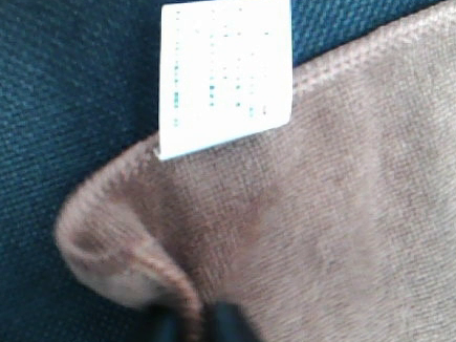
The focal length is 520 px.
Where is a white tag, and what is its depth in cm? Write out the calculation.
Pixel: (226, 51)
Endpoints: (225, 0), (225, 142)
Span in pixels = 142 - 0 = 142 px
True span ≈ 2.9 cm
Distance = focal length * true span / span in pixels = 520 * 2.9 / 142 = 10.6 cm
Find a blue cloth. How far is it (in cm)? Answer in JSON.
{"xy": [2, 87], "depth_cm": 11.0}
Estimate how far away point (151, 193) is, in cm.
11.5
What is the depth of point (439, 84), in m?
0.13
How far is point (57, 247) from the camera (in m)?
0.12
